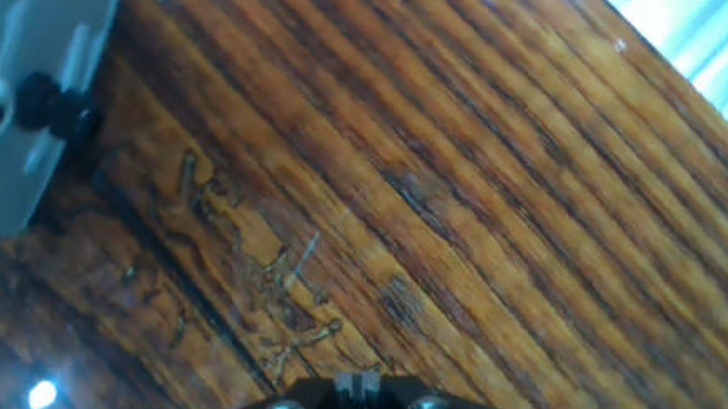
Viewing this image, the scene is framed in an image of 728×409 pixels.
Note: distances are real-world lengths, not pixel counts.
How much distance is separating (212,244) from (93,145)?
8.7 cm

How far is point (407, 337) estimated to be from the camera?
1.409 feet

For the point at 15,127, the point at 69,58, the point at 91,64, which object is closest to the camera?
the point at 15,127

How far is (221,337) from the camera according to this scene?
0.433 metres

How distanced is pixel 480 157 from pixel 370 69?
78mm

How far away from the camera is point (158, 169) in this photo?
0.428 m

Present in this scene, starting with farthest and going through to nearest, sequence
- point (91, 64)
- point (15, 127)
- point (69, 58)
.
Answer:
point (91, 64) > point (69, 58) > point (15, 127)

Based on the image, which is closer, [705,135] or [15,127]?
[15,127]

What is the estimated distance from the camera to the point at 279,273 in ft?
1.410

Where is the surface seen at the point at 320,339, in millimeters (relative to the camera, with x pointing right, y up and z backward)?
(-25, -76, -431)

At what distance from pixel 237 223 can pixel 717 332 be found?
27.3 centimetres

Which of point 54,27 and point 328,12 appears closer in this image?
point 54,27

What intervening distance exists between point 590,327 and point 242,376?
0.197 m

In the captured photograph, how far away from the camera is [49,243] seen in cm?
43.3

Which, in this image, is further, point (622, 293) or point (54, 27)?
point (622, 293)

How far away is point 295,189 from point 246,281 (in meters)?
0.059

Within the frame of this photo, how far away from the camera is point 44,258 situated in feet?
1.422

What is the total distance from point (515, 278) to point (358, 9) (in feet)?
0.569

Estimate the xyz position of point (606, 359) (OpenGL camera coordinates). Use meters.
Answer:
(0.135, -0.086, -0.426)

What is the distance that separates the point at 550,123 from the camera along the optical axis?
0.419 metres

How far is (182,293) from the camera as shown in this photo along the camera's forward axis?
43.2cm

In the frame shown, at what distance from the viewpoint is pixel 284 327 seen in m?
0.432

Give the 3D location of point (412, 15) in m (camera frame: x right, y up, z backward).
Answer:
(0.027, 0.105, -0.418)
